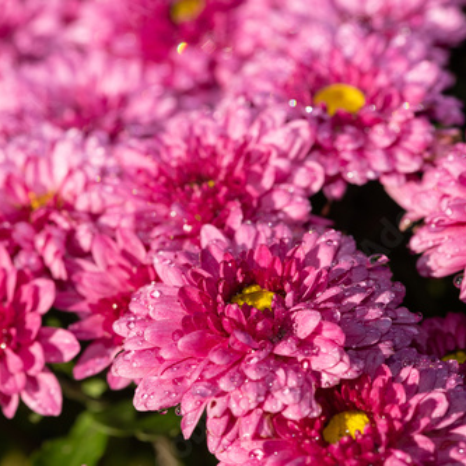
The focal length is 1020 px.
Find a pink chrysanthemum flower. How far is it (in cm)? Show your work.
Pixel: (259, 326)
Edge pixels: (114, 363), (402, 290)
Apparent span = sqrt((402 - 114)**2 + (363 - 290)**2) = 297 px
Real span ~ 5.4 cm
Distance = focal length * real span / apparent span = 1020 * 5.4 / 297 = 18.5 cm
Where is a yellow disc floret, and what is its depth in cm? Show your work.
Pixel: (340, 98)
Edge pixels: (314, 97), (364, 100)
Apparent span = sqrt((364 - 314)**2 + (100 - 97)**2) = 50 px
Real span ~ 1.2 cm
Distance = focal length * real span / apparent span = 1020 * 1.2 / 50 = 24.5 cm
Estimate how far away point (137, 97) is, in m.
0.28
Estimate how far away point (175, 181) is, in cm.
22.5
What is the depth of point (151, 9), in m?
0.30
